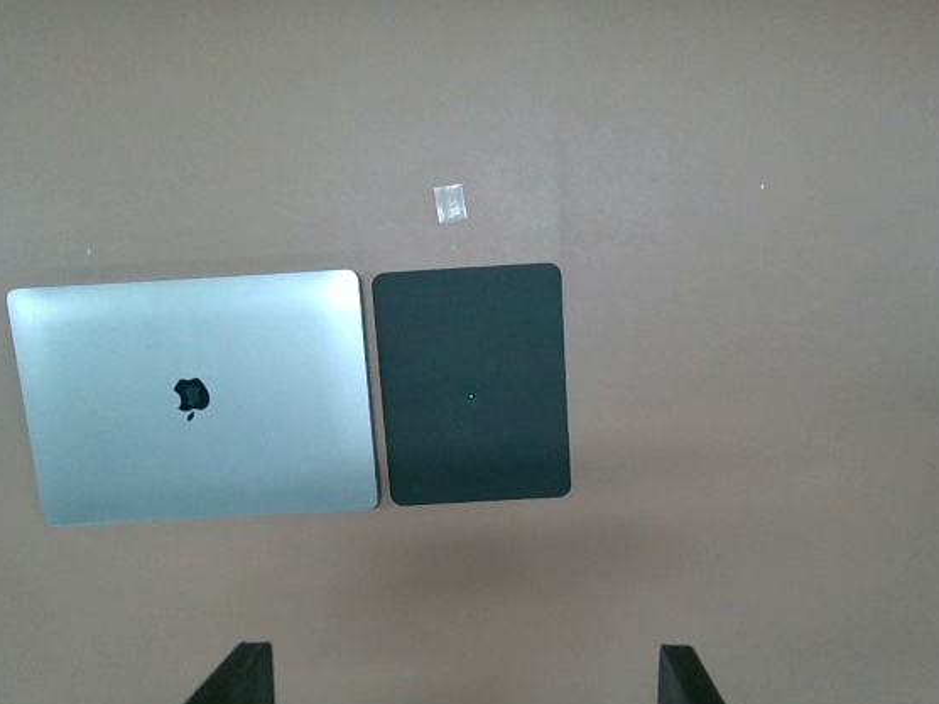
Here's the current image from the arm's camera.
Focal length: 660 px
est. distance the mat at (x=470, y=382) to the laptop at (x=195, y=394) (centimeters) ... 24.1
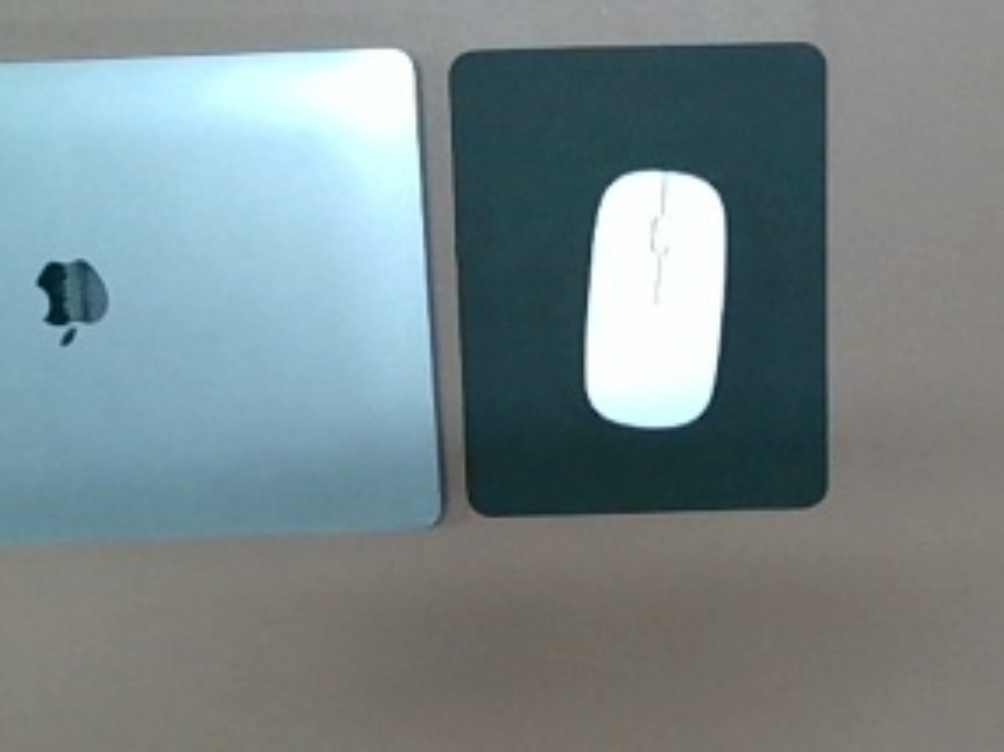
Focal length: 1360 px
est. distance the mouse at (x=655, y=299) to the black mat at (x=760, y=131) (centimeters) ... 8.6
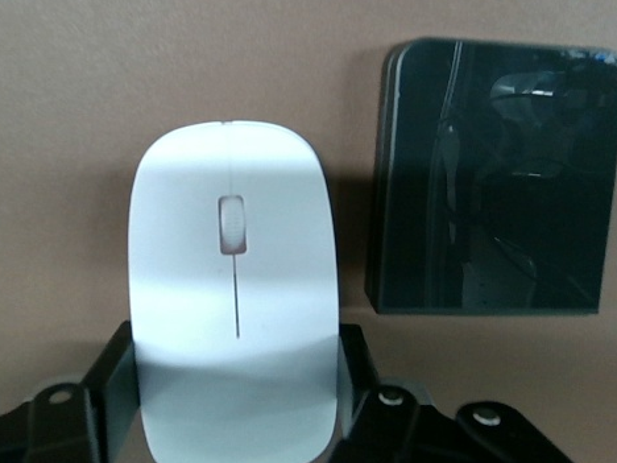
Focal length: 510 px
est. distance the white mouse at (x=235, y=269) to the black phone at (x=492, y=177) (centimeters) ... 8.0
